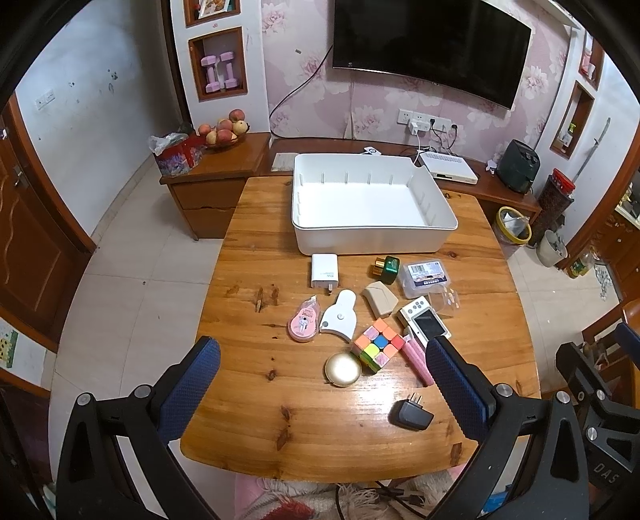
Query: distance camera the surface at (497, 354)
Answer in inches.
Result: Around 13.7 in.
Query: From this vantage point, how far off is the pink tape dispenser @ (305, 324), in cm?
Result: Around 36.8 cm.
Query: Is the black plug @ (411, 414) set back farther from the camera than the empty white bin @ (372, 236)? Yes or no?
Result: no
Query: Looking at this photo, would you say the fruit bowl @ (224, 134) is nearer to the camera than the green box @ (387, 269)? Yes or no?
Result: no
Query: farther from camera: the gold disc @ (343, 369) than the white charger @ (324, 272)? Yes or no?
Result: no
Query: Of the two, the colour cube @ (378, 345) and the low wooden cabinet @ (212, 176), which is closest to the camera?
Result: The colour cube is closest.
